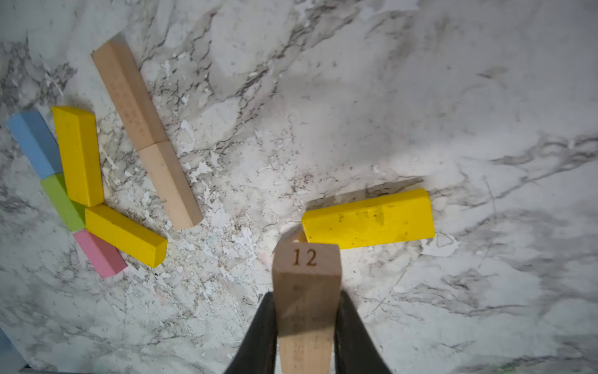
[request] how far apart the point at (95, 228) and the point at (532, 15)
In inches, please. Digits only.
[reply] 15.3
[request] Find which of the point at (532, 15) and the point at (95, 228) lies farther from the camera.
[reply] point at (95, 228)
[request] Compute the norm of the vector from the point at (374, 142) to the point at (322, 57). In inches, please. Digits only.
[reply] 2.5
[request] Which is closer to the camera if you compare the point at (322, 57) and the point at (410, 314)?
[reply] point at (322, 57)
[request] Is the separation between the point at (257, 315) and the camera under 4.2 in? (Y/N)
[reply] Y
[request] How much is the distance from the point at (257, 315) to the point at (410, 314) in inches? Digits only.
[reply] 6.4
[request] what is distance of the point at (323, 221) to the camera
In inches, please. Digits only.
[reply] 6.3
